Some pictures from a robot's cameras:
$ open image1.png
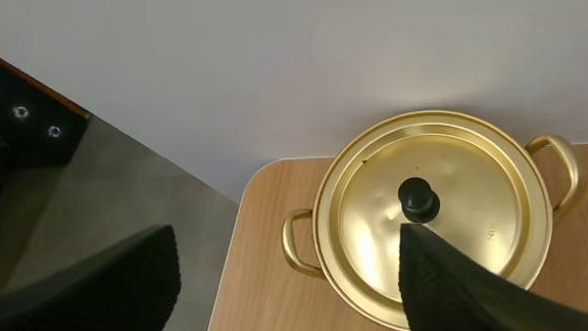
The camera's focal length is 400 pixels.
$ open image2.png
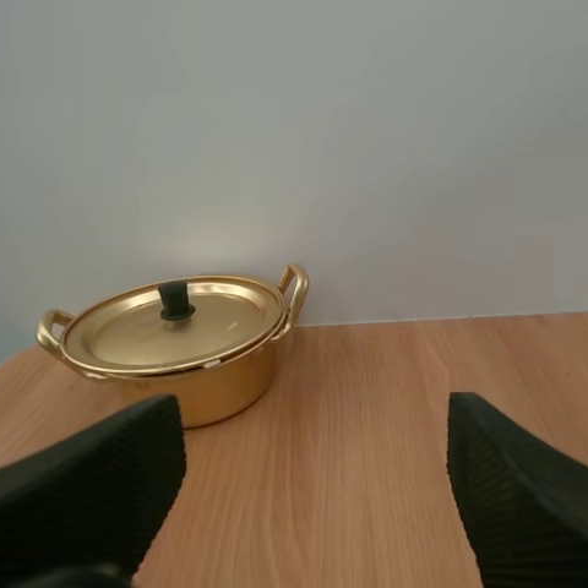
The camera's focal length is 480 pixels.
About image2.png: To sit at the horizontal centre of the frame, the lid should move right.
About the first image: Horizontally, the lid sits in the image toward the right.
